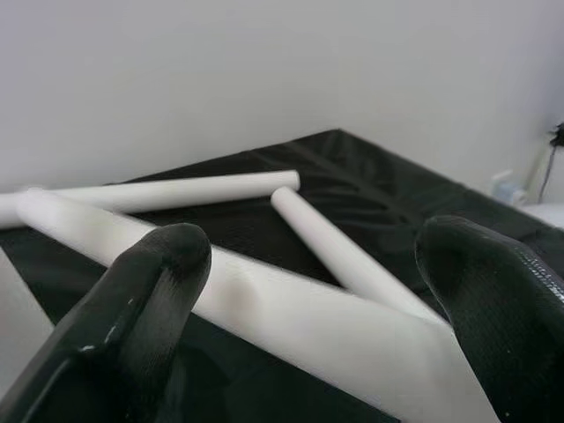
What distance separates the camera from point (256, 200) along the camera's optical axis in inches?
14.25

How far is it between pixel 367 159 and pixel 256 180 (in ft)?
0.561

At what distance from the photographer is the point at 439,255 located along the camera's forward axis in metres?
0.088

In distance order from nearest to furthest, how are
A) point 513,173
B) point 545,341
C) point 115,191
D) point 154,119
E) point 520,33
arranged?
1. point 545,341
2. point 115,191
3. point 154,119
4. point 520,33
5. point 513,173

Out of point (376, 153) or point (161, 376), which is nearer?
point (161, 376)

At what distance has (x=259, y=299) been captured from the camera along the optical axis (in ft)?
0.466

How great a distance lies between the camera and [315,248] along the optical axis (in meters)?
0.280

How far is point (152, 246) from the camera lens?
0.076 m

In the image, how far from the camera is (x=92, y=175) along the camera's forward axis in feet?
1.281

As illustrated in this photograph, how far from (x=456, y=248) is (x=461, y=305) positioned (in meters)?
0.013

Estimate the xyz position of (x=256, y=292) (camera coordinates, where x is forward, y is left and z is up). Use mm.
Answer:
(144, 12, -33)

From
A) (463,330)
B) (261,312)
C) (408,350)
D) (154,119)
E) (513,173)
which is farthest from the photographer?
(513,173)

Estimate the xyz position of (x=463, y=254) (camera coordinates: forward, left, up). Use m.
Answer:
(0.079, -0.039, -0.010)

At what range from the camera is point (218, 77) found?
1.371ft

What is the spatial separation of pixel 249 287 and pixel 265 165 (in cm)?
31.6

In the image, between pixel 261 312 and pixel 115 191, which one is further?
pixel 115 191

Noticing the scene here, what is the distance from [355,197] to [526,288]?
0.318 metres

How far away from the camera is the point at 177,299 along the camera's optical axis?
0.076m

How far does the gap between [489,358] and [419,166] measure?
1.274 ft

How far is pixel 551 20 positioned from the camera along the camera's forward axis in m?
0.773

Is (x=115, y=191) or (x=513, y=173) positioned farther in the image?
(x=513, y=173)

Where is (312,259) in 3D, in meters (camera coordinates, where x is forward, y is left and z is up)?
(0.285, -0.021, -0.039)

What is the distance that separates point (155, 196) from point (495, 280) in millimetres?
297
